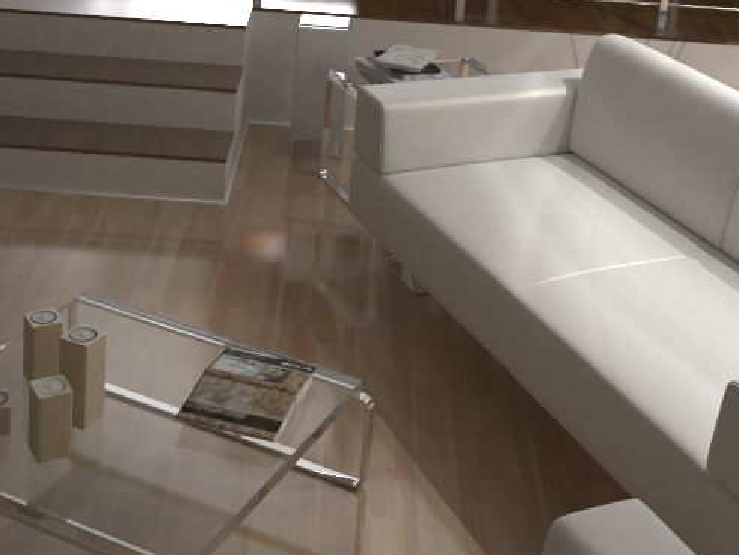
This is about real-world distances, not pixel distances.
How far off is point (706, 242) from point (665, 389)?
746 mm

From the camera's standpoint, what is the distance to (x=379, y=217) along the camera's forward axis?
12.1ft

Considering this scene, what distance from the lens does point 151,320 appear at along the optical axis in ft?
10.3

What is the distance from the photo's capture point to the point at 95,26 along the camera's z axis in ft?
15.0

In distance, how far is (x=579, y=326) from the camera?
9.73ft

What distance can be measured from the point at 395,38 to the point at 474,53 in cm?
30

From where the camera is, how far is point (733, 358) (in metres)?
2.87

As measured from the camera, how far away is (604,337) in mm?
2926

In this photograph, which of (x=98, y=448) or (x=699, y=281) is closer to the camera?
(x=98, y=448)

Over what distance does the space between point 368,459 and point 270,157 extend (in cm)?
188

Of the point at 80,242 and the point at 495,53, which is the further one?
the point at 495,53

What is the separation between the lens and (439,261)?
339 cm

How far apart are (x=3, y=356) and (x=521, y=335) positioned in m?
1.13

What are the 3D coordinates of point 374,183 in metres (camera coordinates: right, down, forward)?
(0.01, -0.26, 3.69)

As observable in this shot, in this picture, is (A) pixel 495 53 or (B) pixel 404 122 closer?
(B) pixel 404 122

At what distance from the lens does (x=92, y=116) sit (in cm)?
447

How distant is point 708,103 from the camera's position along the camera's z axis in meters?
3.39

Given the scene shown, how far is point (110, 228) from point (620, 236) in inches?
63.1

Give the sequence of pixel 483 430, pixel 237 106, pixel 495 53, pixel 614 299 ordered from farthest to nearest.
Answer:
pixel 495 53
pixel 237 106
pixel 483 430
pixel 614 299

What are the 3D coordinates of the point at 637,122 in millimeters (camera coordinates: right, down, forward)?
(727, -411, 3592)

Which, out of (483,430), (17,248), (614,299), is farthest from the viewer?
(17,248)

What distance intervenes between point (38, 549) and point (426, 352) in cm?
117

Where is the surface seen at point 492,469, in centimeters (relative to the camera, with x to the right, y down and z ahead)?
(28, 42, 317)
